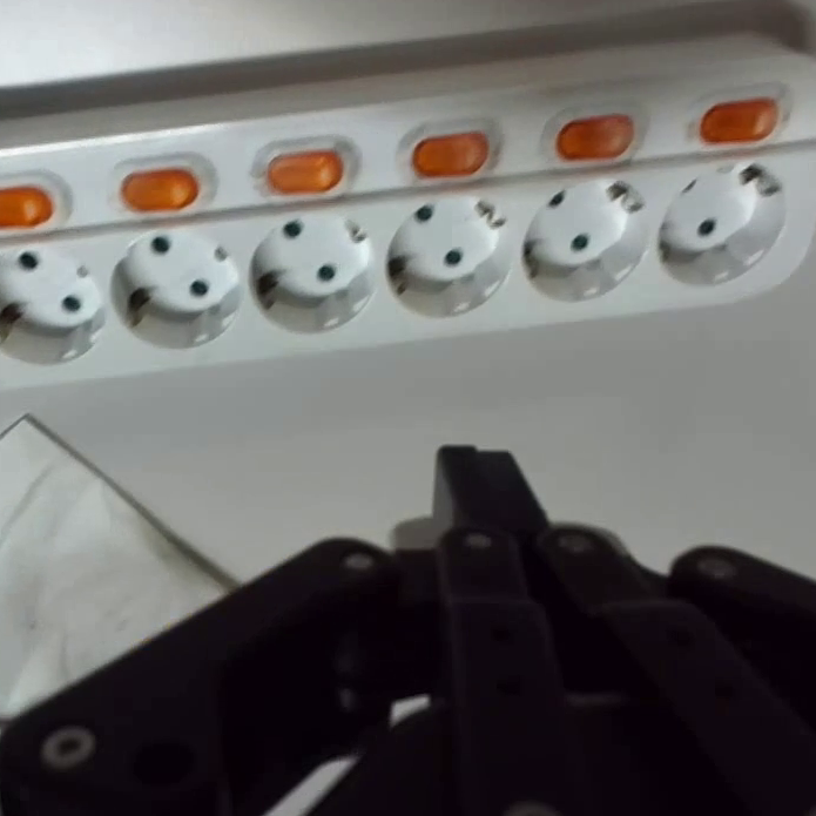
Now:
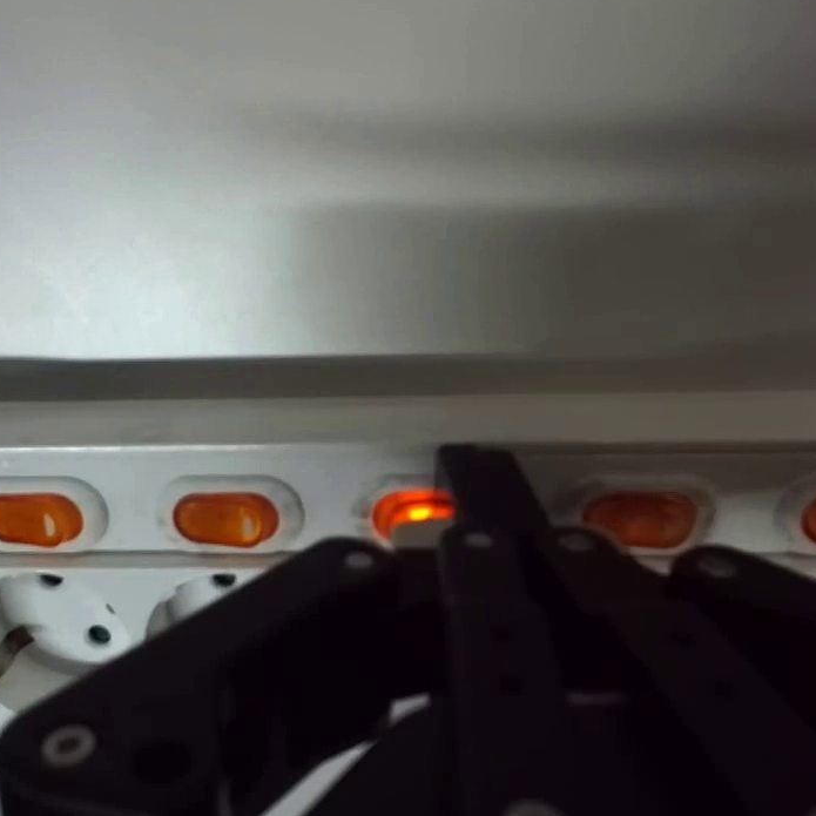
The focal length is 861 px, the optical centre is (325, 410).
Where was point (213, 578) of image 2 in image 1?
[153, 240]
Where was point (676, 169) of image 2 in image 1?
out of view
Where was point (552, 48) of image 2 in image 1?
out of view
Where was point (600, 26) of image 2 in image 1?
out of view
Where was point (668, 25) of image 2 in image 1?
out of view
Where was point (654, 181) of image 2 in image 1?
out of view
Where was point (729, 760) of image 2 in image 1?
on the gripper
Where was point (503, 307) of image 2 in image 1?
[343, 20]
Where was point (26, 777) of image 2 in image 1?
on the gripper
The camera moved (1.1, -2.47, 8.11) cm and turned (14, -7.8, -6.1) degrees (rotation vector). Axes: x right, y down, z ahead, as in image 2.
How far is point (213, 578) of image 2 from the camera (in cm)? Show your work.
Same point in image 1: (153, 240)
Lens distortion: small
Without the rotation = (153, 240) rotated by (-14, 7.8, 6.1) degrees = (282, 443)
Parallax in y = 443 - 578 = -135 px
Pixels from centre = 443 - 410 = 33 px
Depth = (focal length · move down - pixels from centre · move ahead) / parallax = (861 · (-2.47) - 33 · 8.11) / (-135) = (-2126.67 - 267.63) / (-135) = -2394.3 / (-135) = 17.7 cm
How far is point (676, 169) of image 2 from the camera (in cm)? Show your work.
Same point in image 1: out of view, so can't triangulate
Depth ≈ 18.0 cm
